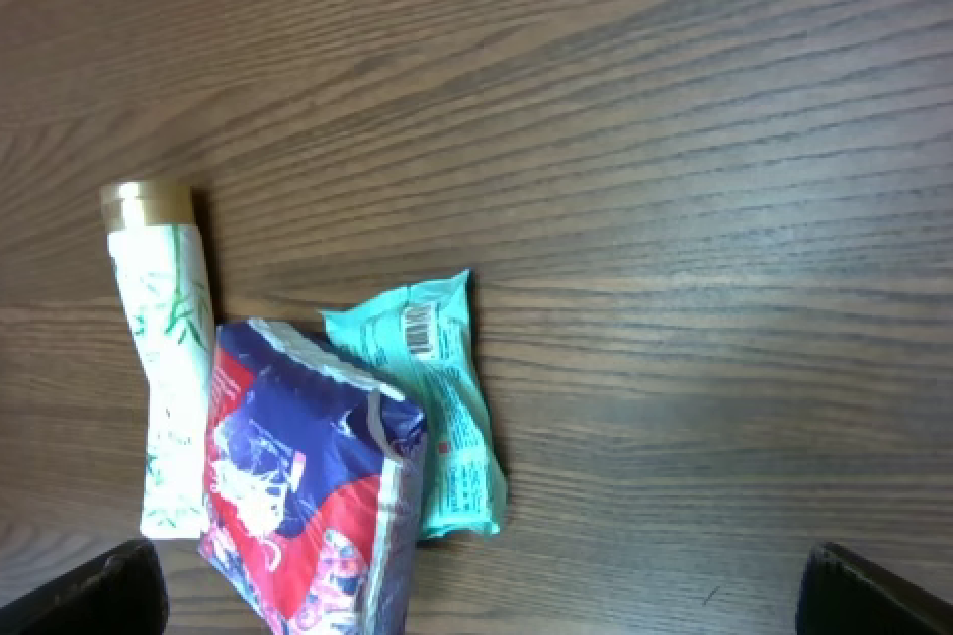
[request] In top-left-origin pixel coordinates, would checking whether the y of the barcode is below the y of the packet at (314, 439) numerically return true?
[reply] yes
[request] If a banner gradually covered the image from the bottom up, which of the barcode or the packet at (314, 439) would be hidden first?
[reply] the packet
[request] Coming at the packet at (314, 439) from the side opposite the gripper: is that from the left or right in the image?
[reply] left
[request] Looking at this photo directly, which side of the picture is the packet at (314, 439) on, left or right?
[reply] left
